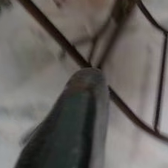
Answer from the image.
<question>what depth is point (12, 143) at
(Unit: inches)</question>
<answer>41.6 inches</answer>
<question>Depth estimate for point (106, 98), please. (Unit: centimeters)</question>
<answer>9.3 centimeters</answer>
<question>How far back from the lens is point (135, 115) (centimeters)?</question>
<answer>76.5 centimeters</answer>
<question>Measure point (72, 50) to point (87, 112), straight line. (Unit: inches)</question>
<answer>22.5 inches</answer>
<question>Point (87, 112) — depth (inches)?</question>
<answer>2.7 inches</answer>
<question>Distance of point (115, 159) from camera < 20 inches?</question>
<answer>no</answer>
